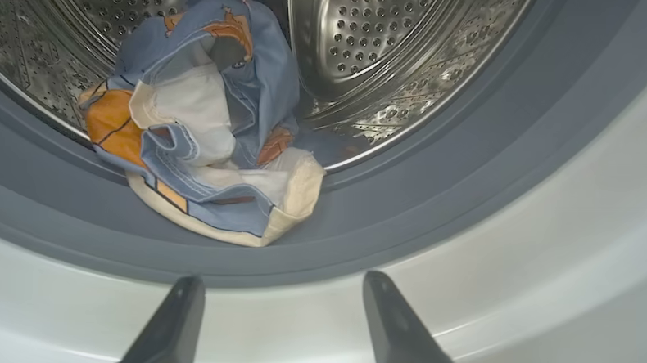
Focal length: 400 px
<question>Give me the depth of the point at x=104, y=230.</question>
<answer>It's about 0.168 meters away.</answer>
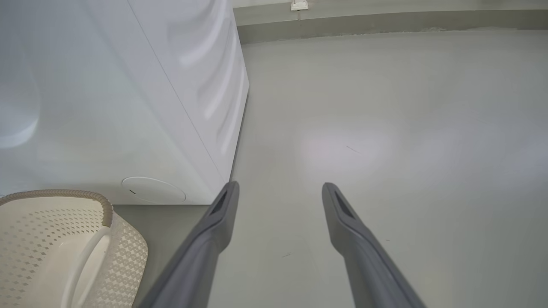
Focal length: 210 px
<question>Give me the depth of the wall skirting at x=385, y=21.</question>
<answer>It's about 0.757 meters away.</answer>
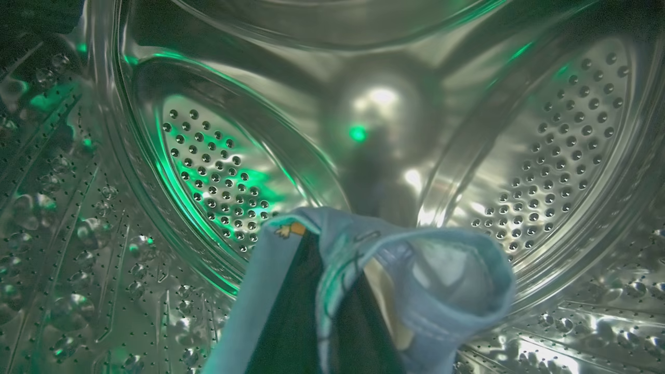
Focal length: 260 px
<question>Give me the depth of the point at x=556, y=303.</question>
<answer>It's about 0.212 meters away.</answer>
